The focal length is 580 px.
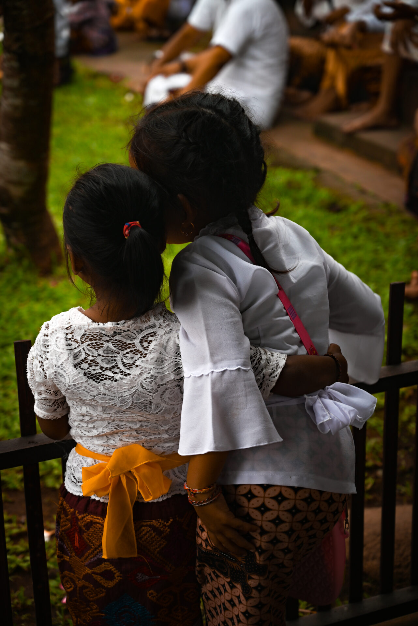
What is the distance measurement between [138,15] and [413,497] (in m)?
12.1

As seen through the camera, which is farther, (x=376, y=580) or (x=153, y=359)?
(x=376, y=580)

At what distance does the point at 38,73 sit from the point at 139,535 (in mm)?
2841

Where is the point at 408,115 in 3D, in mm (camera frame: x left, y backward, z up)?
(-1978, -5715, 1953)

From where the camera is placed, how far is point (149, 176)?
119 cm

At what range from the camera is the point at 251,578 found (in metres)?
1.25

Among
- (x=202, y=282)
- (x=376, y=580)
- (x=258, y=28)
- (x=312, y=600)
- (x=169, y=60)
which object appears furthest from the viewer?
(x=169, y=60)

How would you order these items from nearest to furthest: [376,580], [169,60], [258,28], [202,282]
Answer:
1. [202,282]
2. [376,580]
3. [258,28]
4. [169,60]

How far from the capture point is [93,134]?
6641mm

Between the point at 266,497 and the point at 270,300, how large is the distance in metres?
0.42

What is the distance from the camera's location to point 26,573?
7.19 ft

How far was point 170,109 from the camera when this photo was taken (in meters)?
1.19

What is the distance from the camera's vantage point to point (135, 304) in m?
1.18

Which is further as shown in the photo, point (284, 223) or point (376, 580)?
point (376, 580)

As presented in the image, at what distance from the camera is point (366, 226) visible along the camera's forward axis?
445cm

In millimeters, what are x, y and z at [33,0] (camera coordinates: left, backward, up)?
(907, -2979, 1612)

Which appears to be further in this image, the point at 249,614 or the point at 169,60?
the point at 169,60

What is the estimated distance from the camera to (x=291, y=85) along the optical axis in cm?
741

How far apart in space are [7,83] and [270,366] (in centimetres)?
291

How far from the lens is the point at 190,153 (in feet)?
3.74

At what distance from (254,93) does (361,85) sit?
1.43m

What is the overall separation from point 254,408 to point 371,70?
19.4ft

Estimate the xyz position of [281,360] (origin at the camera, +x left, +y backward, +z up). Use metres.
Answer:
(-0.15, -1.19, -0.10)
